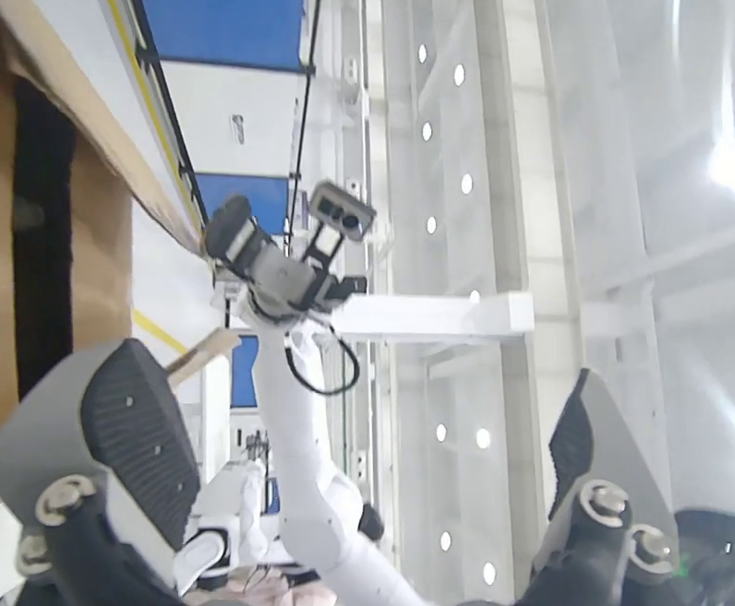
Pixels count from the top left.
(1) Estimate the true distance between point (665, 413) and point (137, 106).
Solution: 5.27 metres
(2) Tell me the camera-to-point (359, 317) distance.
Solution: 5.67 metres
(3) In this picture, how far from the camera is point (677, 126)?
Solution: 4.13 metres
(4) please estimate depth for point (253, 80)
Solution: 3.11 metres
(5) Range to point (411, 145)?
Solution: 7.12 metres
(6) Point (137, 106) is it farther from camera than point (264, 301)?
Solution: yes
